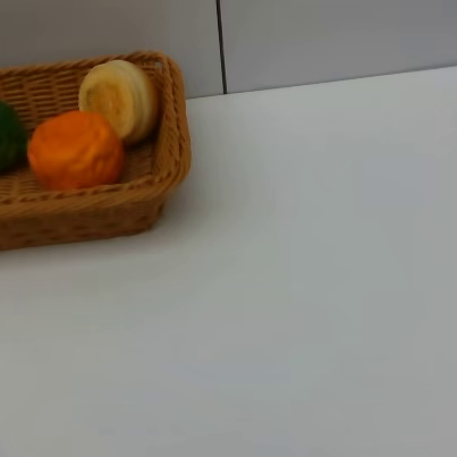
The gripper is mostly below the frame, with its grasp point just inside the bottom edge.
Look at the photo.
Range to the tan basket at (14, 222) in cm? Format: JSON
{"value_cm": 50.5}
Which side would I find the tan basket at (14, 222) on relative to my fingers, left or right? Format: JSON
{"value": "left"}
